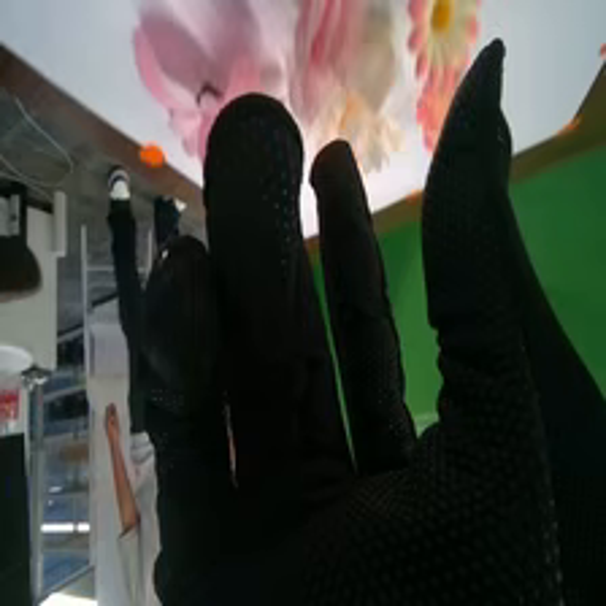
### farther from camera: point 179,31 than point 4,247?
No.

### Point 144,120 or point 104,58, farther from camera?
point 144,120

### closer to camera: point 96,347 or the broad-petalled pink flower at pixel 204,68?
broad-petalled pink flower at pixel 204,68

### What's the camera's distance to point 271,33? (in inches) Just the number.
6.4

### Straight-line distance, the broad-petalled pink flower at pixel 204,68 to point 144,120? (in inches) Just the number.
1.9

